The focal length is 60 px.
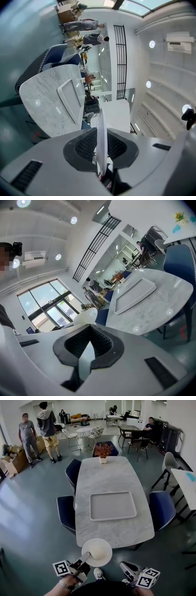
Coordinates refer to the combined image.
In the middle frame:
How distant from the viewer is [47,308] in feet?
8.449

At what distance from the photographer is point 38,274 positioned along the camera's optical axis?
252.1 cm

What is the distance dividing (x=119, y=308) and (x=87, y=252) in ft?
15.029

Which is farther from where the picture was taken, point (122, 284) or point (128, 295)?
point (122, 284)

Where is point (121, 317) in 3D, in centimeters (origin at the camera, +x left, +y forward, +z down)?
(-17.8, 41.9, 14.5)

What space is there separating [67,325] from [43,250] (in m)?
4.724

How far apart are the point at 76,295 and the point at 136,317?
423.2cm

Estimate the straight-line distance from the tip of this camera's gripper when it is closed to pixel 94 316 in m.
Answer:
0.099

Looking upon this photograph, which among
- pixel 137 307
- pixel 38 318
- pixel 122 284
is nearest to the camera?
pixel 137 307

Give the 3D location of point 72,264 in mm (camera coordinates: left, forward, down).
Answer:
(2139, 4175, -2906)

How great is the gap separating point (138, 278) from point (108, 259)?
16.725ft

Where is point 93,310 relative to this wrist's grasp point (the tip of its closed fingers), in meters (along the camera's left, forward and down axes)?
(-0.004, 0.114, -0.002)

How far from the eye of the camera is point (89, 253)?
3.491 m

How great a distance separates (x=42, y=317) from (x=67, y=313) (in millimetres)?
1527

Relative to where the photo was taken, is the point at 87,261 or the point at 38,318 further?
the point at 87,261

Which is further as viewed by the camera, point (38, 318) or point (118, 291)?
point (38, 318)

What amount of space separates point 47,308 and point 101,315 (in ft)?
11.448

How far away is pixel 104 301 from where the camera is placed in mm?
3817

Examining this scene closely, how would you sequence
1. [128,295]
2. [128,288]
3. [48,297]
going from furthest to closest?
[48,297], [128,288], [128,295]

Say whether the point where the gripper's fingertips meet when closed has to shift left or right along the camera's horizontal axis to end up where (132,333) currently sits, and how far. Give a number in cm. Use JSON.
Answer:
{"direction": "right", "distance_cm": 19.8}

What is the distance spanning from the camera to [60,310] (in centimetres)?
307.1

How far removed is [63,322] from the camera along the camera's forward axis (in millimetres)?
2844

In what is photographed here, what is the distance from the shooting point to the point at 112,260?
5.066 meters

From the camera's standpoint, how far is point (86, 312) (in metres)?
0.221

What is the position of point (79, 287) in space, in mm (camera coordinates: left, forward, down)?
(1540, 4716, -936)

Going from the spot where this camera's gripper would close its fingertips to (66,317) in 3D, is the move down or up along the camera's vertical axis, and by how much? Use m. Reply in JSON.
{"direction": "down", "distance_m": 1.166}

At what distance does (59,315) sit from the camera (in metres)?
2.878
